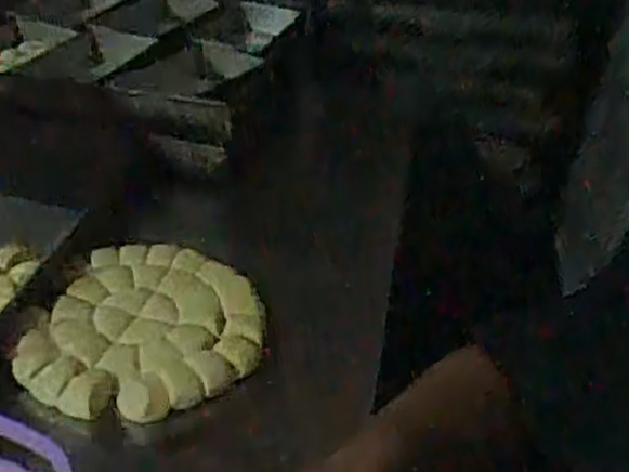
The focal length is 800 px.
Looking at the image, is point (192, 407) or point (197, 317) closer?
point (192, 407)

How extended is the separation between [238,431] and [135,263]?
22.0 cm

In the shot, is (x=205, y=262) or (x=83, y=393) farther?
(x=205, y=262)

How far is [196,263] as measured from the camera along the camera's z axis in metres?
0.837

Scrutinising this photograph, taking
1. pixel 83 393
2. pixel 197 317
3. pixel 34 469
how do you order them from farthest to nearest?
1. pixel 197 317
2. pixel 83 393
3. pixel 34 469

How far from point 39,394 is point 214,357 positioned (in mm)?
156

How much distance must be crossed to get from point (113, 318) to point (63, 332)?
5.4 cm

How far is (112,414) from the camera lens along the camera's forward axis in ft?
2.276

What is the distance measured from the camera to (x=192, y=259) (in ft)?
2.757

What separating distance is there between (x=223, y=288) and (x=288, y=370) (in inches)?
5.11

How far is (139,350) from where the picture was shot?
725 millimetres

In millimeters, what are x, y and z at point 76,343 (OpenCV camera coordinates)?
(-219, 99, 730)

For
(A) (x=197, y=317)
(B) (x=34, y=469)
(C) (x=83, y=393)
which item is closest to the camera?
(B) (x=34, y=469)

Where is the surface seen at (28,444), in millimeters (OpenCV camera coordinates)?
(-182, 132, 504)

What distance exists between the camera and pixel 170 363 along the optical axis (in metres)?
0.722

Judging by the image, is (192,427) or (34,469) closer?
(34,469)

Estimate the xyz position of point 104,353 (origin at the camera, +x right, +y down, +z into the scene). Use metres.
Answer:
(-0.192, 0.107, 0.727)

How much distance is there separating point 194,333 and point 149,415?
0.304 ft

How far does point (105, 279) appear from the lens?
81.2 centimetres

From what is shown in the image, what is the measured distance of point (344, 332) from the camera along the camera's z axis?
0.770 meters

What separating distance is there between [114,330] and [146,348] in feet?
0.172

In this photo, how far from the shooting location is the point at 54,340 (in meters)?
0.723

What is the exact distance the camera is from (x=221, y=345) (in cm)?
74.9
